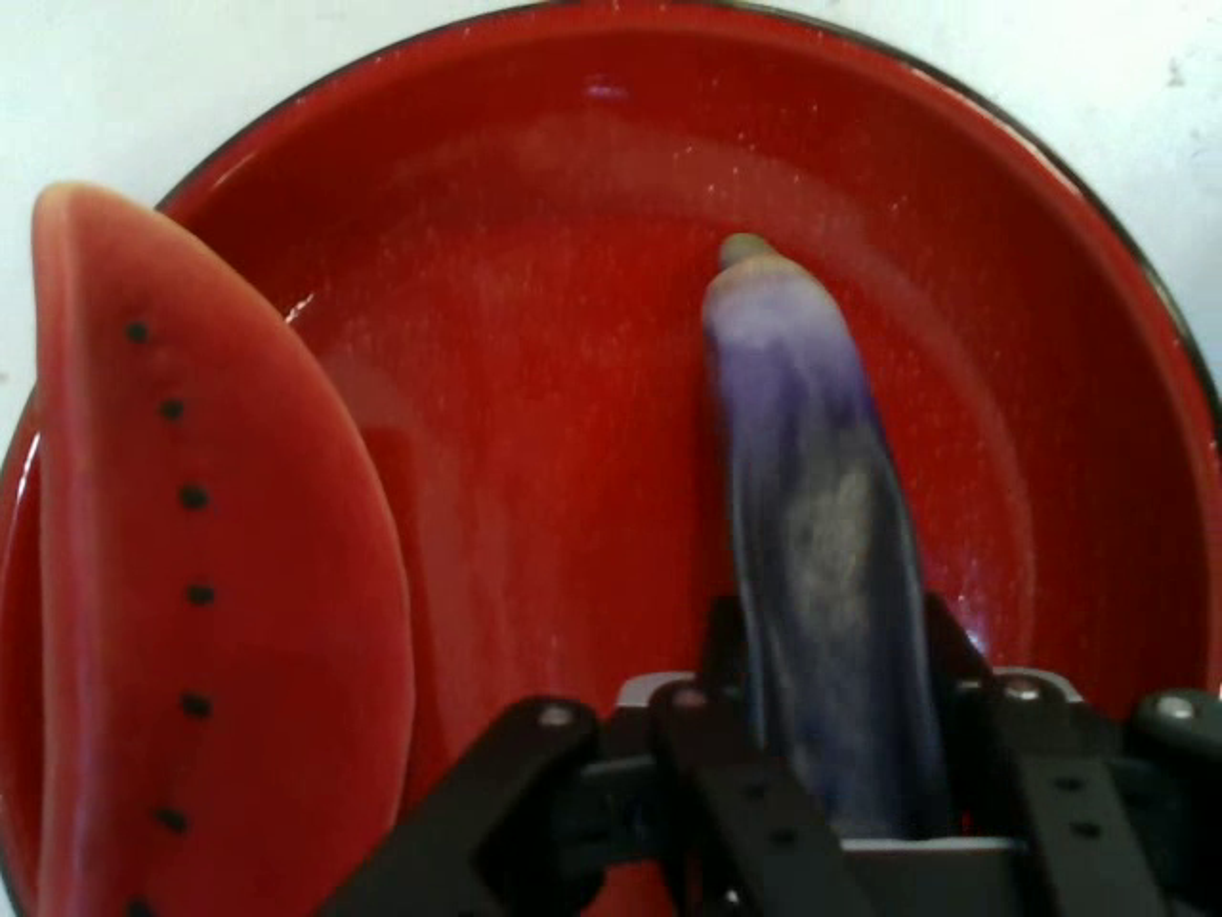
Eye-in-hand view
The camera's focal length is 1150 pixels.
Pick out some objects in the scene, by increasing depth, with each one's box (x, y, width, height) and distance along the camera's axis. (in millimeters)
1. watermelon slice: [34, 185, 380, 732], 199 mm
2. red plate: [0, 4, 1222, 793], 274 mm

